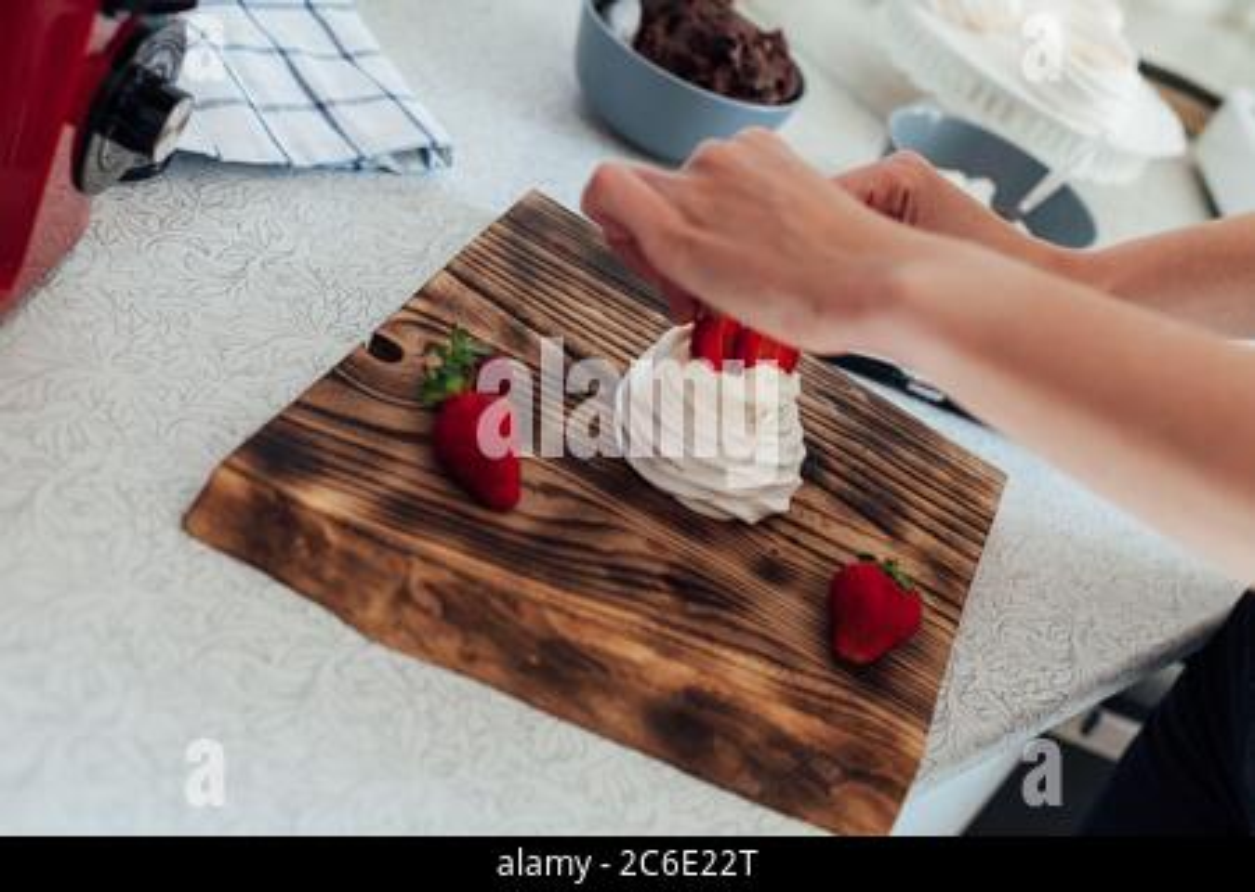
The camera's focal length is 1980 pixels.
Which is closer to where the photo was taken from, the gray bowl at pixel 997,168 or pixel 1225,620? pixel 1225,620
I want to know how far the black appliance knob at pixel 138,112 is from the camera. ~69.5 cm
Depth reading at the wooden cutting board at pixel 617,547? ~73.7 cm
Figure out whether the red strawberry at pixel 472,425 or pixel 352,263 is nearer the camera. the red strawberry at pixel 472,425
